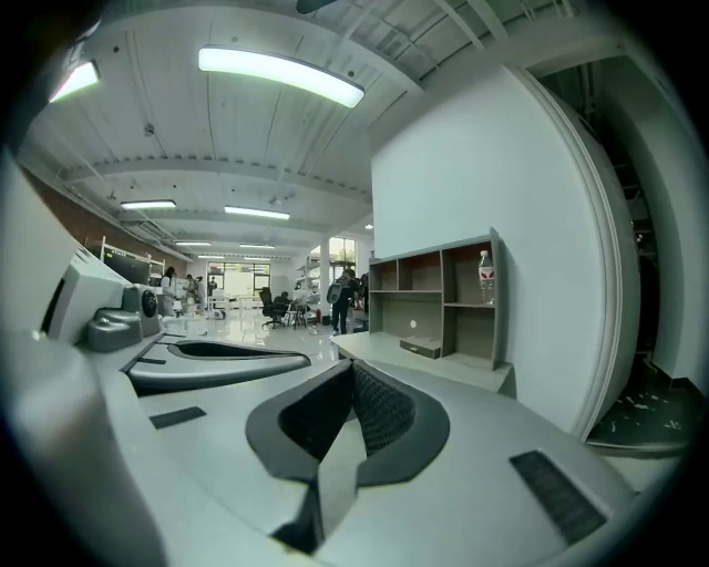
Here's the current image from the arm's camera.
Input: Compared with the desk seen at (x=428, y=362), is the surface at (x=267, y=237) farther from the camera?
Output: Yes
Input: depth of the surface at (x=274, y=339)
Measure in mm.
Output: 3196 mm, roughly.
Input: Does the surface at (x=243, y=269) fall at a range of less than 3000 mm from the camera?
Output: No
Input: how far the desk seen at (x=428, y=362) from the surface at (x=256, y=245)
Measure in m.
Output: 5.292 m or so.
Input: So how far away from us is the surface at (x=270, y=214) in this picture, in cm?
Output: About 283.7 cm from the camera.
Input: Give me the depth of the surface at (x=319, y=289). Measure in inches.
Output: The camera is 181.4 in from the surface at (x=319, y=289).
